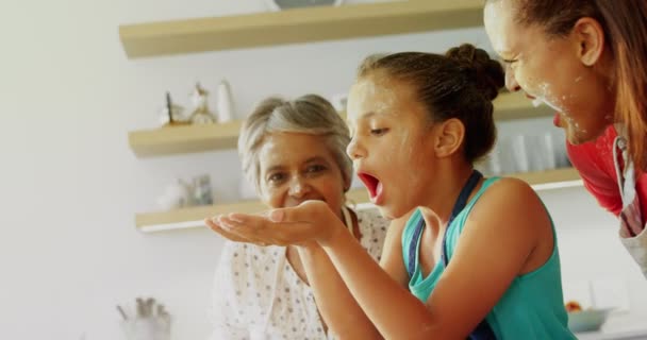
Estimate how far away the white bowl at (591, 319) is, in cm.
334.8
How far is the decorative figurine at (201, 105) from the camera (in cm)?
379.5
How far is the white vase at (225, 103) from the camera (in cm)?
381.3
